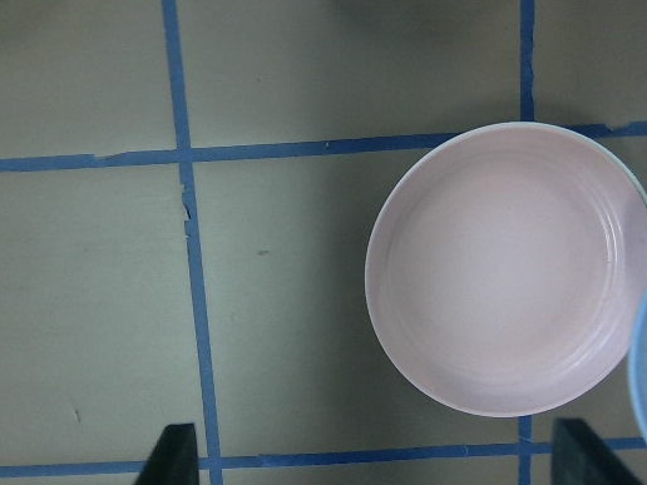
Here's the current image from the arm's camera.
1. distance from camera to the surface at (646, 1)?
A: 39.3cm
B: 18.2cm
C: 84.8cm
A: 39.3cm
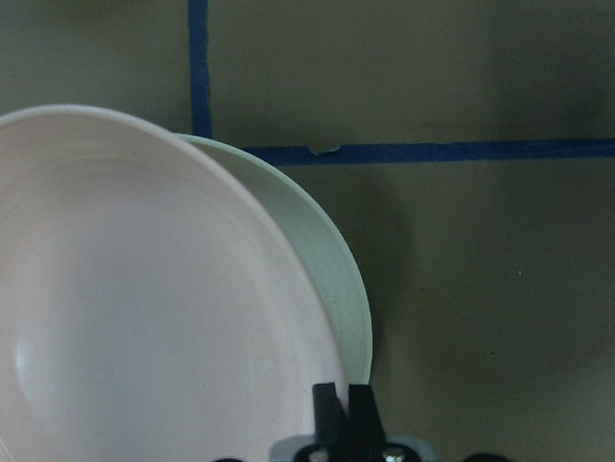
2. distance from camera to the surface at (89, 437)?
A: 48.6cm
B: 12.4cm
C: 30.8cm
D: 19.5cm
D: 19.5cm
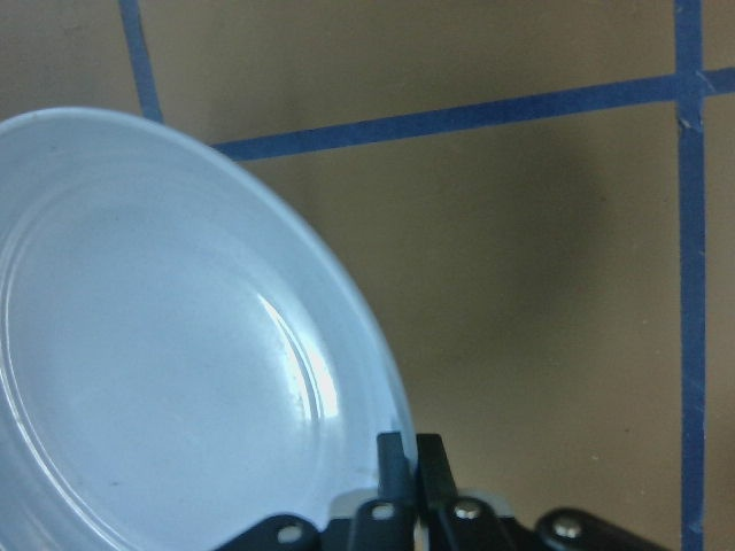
3. distance from camera to the surface at (280, 439)?
A: 35.6cm
B: 66.6cm
C: 19.0cm
D: 124.8cm
C: 19.0cm
